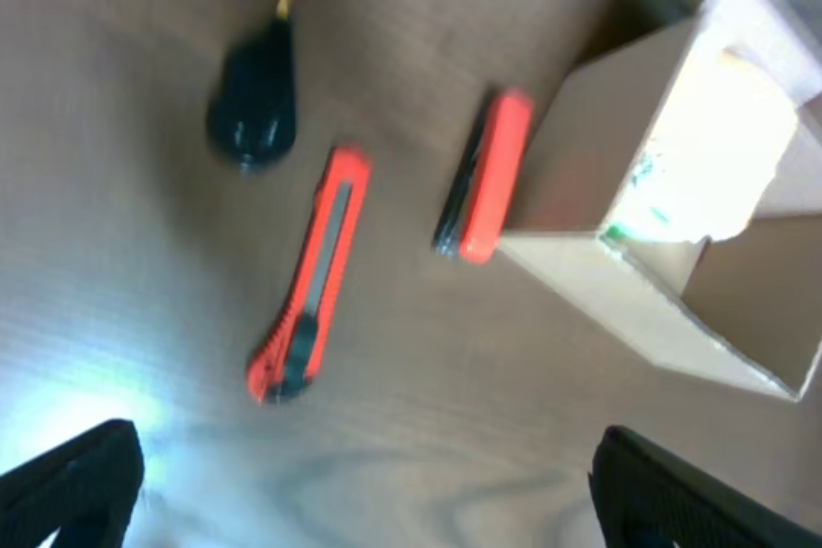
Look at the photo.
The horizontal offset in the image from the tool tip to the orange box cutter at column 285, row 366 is 4.3 cm left.
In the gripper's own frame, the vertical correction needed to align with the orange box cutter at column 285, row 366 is 9.3 cm down.
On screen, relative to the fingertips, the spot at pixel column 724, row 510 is lower.
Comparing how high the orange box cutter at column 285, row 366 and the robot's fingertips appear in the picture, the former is higher.
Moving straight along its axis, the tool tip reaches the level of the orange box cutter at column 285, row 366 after 15.3 cm.
